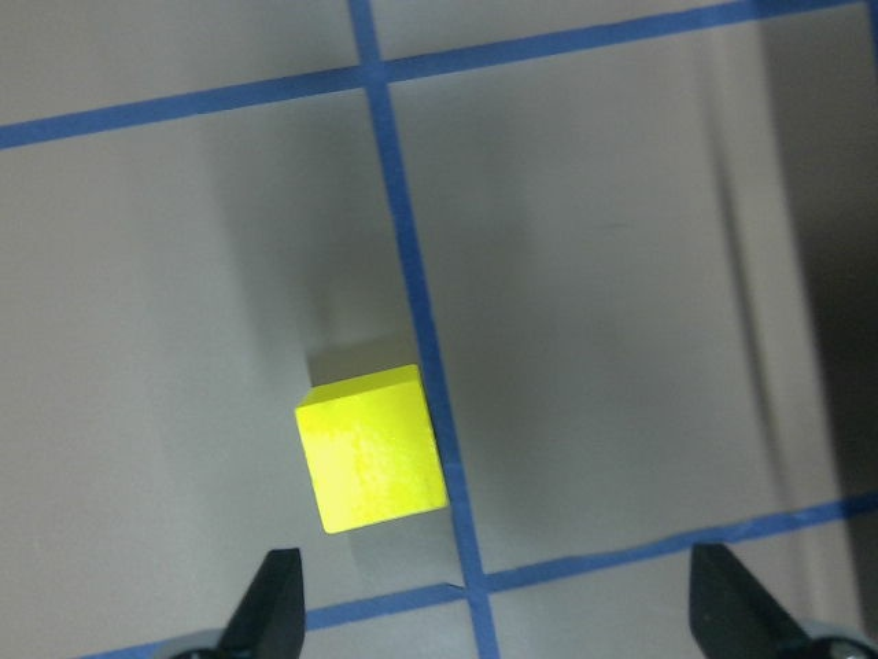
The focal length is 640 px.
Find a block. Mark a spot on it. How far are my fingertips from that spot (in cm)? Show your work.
Where the fingertips would meet: at (492, 560), depth ≈ 16.0 cm
Block: at (369, 449), depth ≈ 24.6 cm
Ahead = object depth - fingertip depth = 24.6 - 16.0 = 8.6 cm
Right of the fingertips ≈ -4.1 cm
Down from the fingertips ≈ -1.2 cm
Straight-line distance = √(ahead² + right² + down²) = √(8.6² + (-4.1)² + (-1.2)²) = 9.6 cm
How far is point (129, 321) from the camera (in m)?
0.284
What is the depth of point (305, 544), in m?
0.297
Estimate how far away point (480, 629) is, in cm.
30.4
